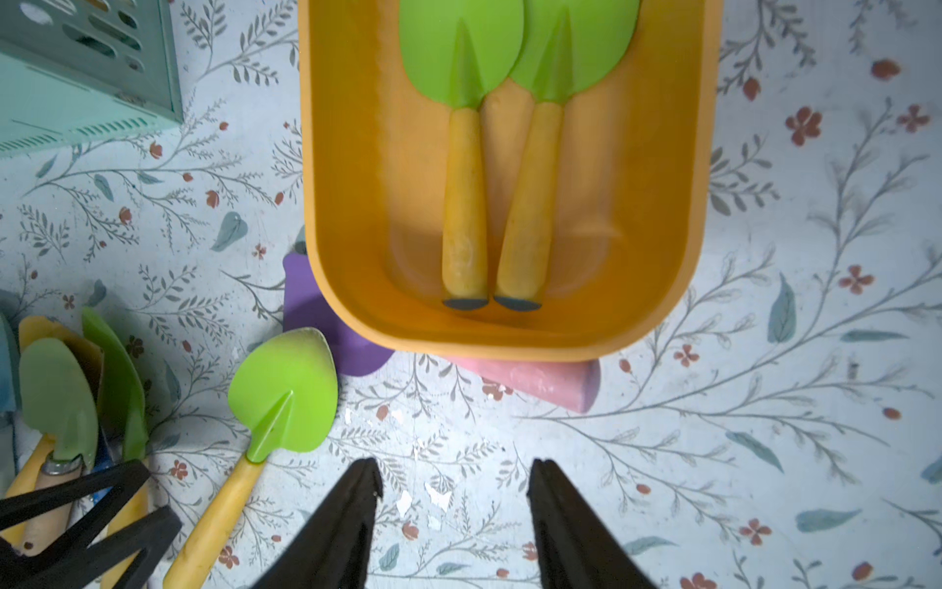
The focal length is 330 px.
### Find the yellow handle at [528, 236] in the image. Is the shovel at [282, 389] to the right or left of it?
left

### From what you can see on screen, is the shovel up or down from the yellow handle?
down

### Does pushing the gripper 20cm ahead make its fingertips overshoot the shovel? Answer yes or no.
yes

